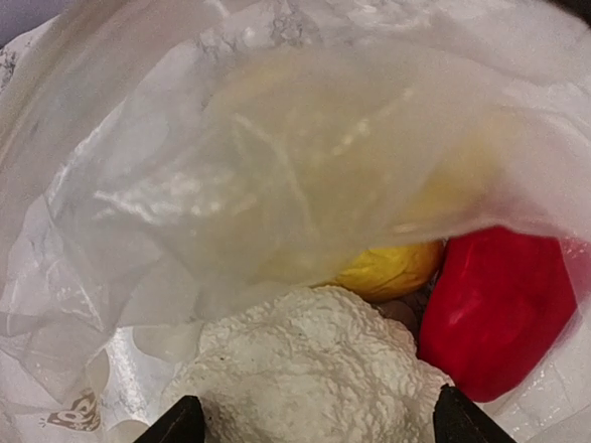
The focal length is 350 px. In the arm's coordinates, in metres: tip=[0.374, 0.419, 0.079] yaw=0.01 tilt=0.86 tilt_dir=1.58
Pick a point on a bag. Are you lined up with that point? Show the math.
Bag: at (193, 170)
Going straight down, the gripper lands at: (317, 415)
Offset right in the image ≈ -0.073 m
Offset up in the image ≈ 0.129 m
Image right, in the arm's axes = (cos(yaw), sin(yaw)) = (cos(0.01), sin(0.01)) = (1.000, 0.010)
Image up, in the arm's axes = (-sin(yaw), cos(yaw)) = (-0.010, 1.000)
Move = offset right * image right + offset up * image up = -0.073 * (1.000, 0.010) + 0.129 * (-0.010, 1.000) = (-0.074, 0.128) m
Target = tip + move = (0.374, 0.419) + (-0.074, 0.128) = (0.300, 0.547) m
Distance to move = sqrt((-0.074)^2 + 0.128^2) = 0.148 m
Lined up (within 0.02 m)? 0.148 >= 0.02, so no
